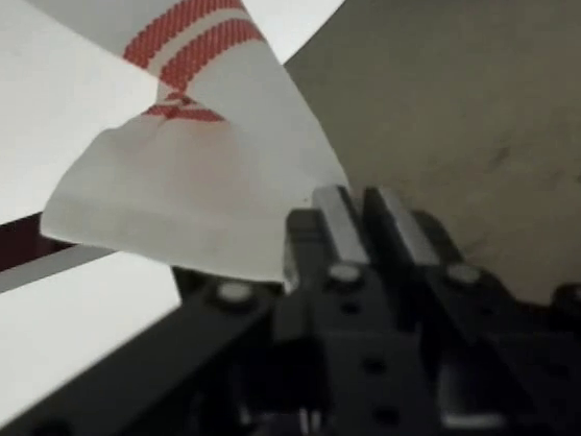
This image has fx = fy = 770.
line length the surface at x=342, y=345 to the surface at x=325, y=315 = 1.5cm
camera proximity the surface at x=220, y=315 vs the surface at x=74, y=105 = The surface at x=220, y=315
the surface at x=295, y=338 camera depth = 12.5cm
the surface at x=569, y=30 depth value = 151.5cm
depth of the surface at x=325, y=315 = 12.1cm
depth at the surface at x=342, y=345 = 10.6cm
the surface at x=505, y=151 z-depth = 162.7cm
